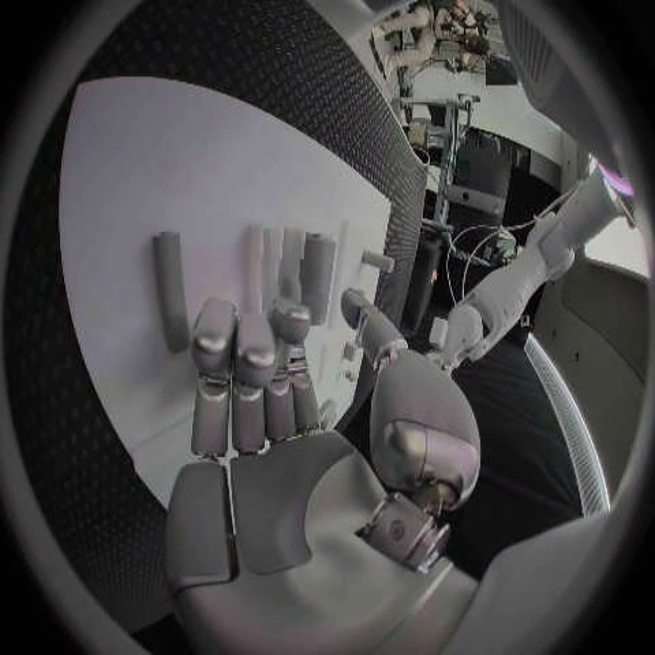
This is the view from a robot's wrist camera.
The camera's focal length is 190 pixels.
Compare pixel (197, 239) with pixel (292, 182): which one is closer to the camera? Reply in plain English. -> It's pixel (197, 239).
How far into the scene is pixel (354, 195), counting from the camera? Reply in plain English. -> Looks like 189 mm.
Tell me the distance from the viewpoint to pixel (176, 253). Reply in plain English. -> Somewhere near 67 mm.
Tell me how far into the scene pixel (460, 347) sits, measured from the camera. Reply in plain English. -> That's 323 mm.
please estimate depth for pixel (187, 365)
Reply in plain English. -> 100 mm.
